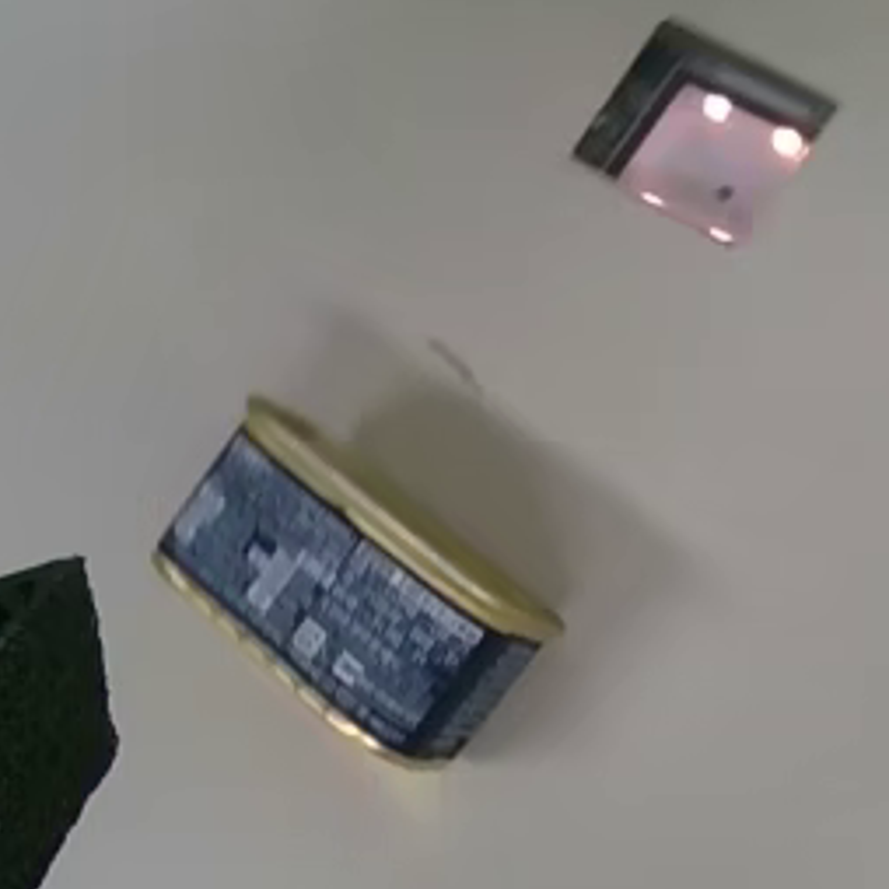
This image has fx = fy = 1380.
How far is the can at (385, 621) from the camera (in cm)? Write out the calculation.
True size ≈ 9.5 cm
Edges: (205, 477), (492, 707)
Size in pixels = √((492 − 205)² + (707 − 477)²) = 368 px
Distance from the camera = focal length × true size ÷ size in pixels = 1380 × 9.5 ÷ 368 = 35.6 cm
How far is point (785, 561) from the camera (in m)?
0.373
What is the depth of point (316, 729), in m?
0.395
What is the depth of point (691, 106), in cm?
40.3
